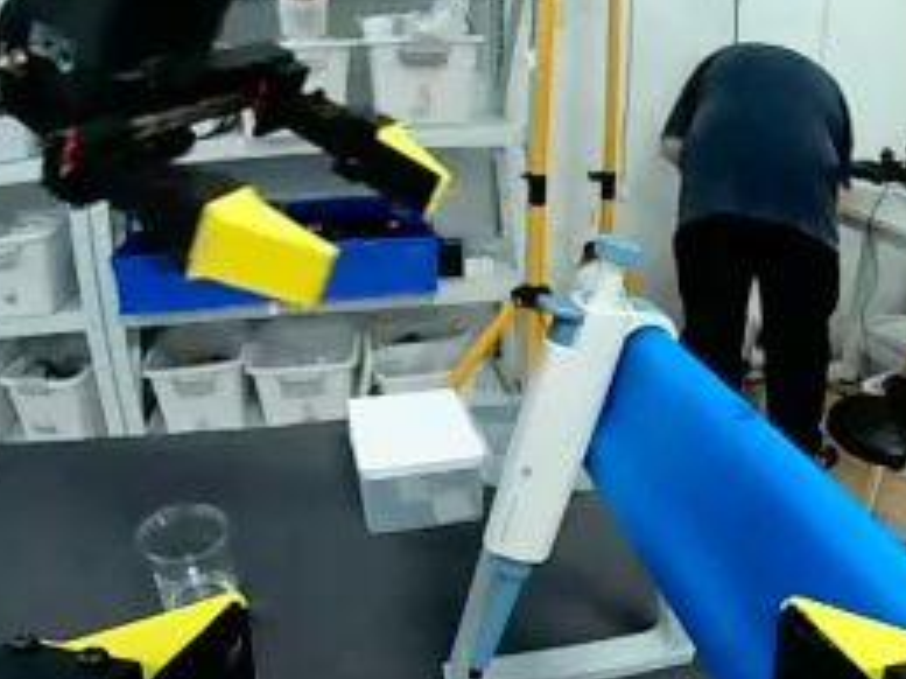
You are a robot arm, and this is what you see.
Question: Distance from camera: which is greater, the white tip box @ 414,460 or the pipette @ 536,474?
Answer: the white tip box

